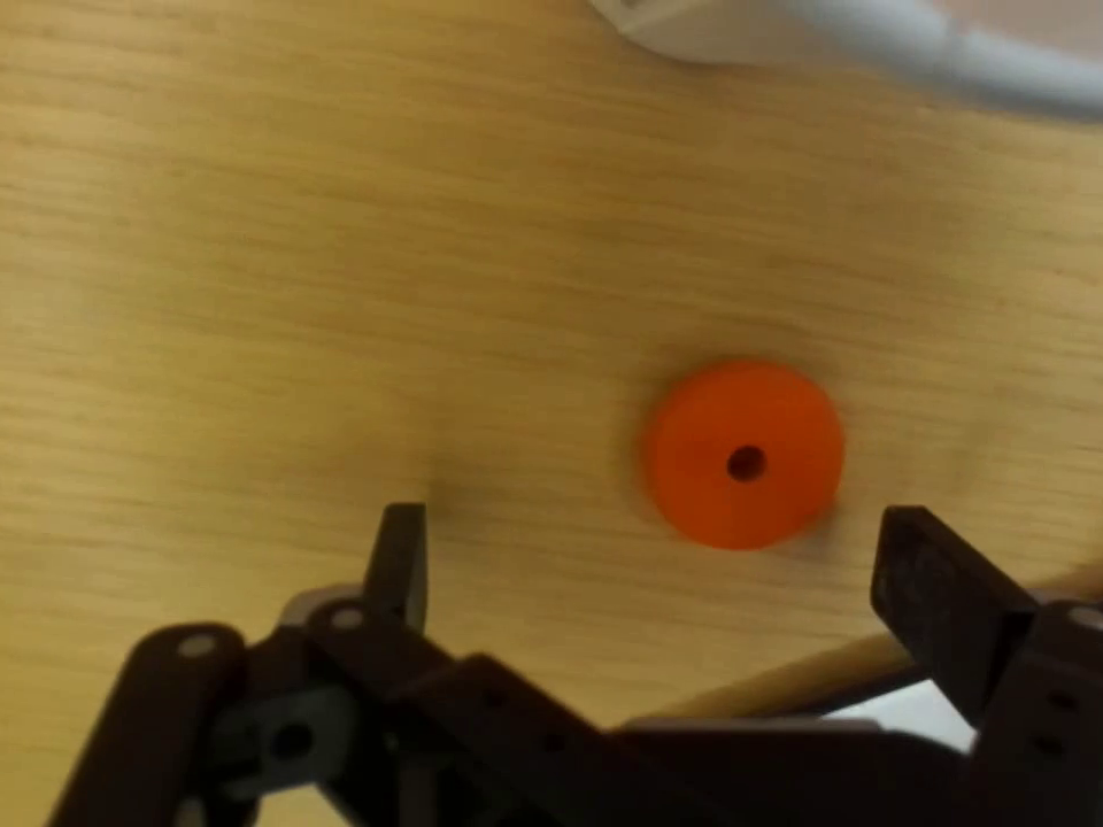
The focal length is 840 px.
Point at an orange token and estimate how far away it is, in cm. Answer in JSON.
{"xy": [745, 434], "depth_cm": 15.2}
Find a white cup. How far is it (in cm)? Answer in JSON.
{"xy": [1075, 59], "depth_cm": 4.7}
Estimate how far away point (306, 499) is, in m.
0.167
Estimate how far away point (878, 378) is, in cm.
16.1
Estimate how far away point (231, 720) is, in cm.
10.4
